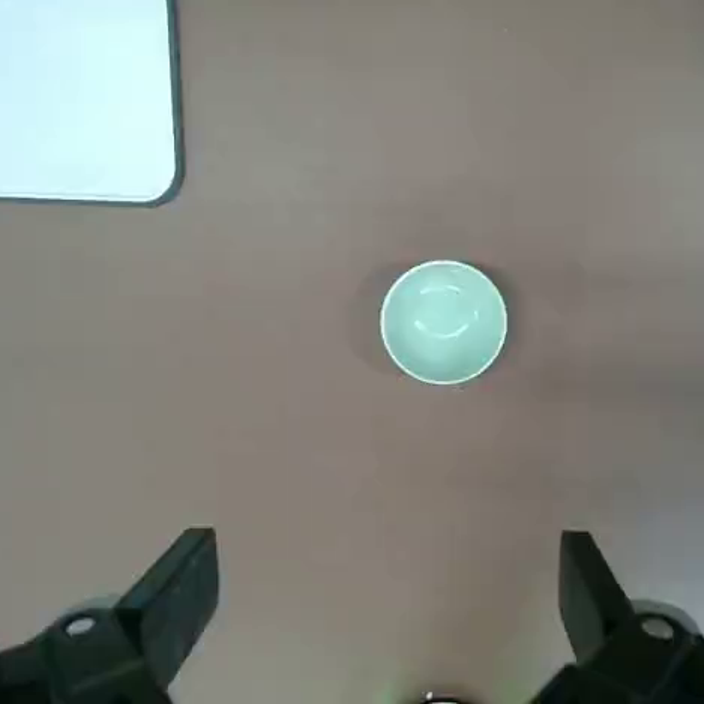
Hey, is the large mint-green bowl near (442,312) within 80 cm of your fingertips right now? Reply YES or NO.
YES.
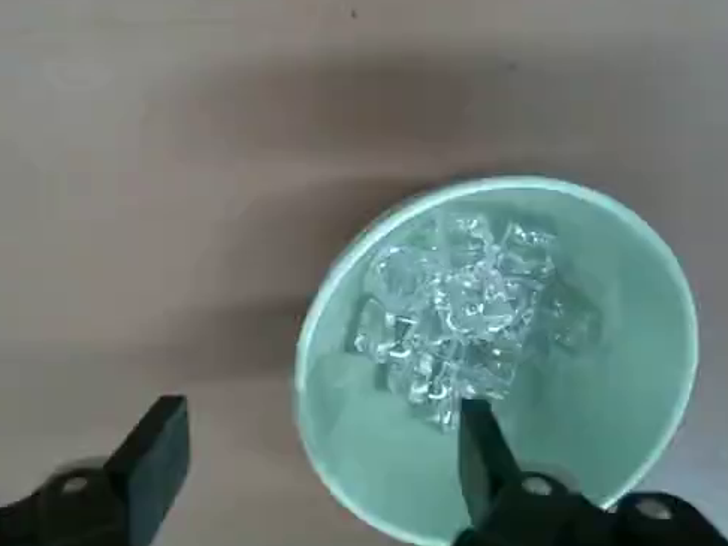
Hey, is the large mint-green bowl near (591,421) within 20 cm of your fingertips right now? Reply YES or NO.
YES.
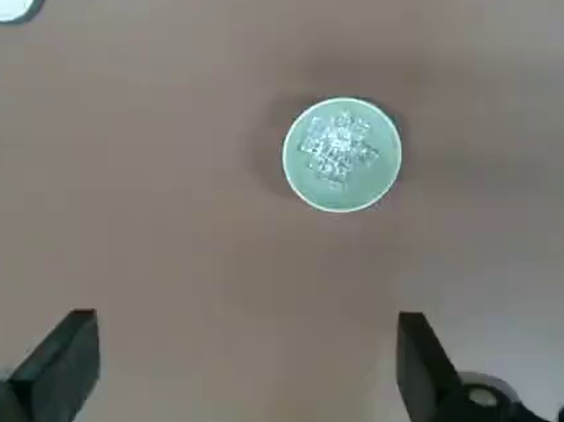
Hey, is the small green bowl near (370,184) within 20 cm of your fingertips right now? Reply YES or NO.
NO.
